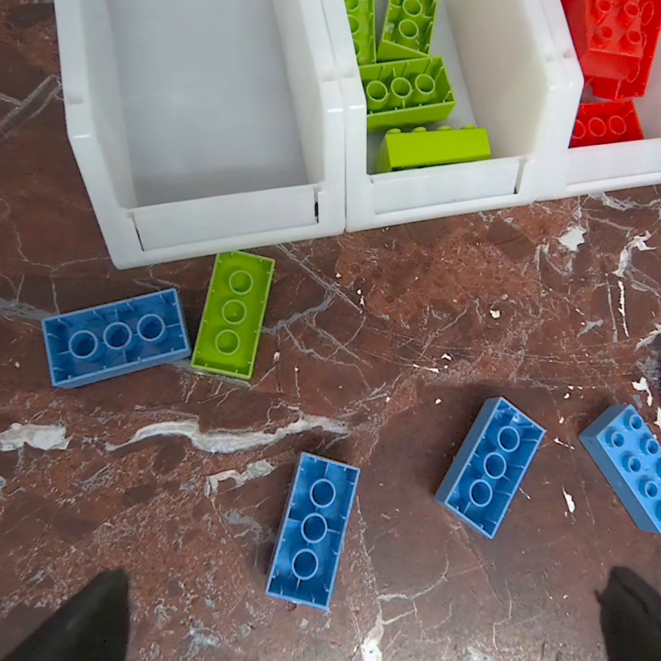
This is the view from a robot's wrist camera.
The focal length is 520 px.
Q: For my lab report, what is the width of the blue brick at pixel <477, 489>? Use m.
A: approx. 0.040m
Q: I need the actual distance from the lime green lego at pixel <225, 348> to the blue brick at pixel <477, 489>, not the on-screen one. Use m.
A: approx. 0.156m
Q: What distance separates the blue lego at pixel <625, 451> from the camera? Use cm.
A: approx. 30.3cm
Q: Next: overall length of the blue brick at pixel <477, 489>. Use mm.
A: approx. 65mm
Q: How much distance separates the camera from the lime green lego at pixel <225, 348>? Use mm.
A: approx. 280mm
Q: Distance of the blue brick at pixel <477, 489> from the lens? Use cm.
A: approx. 28.5cm
